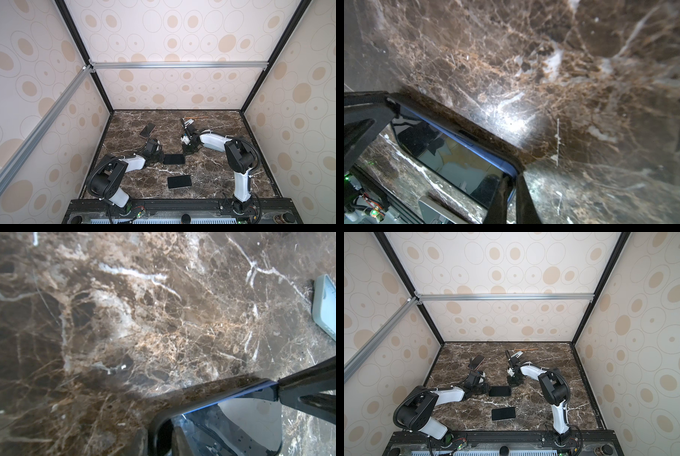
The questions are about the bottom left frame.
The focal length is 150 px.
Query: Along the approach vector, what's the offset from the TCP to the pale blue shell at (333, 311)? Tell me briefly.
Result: Close to 8.2 inches.
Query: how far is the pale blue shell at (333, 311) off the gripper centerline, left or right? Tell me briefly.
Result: Just about 12.5 inches to the right.
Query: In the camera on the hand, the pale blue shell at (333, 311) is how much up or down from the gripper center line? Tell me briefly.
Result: Looks like 0.8 inches up.
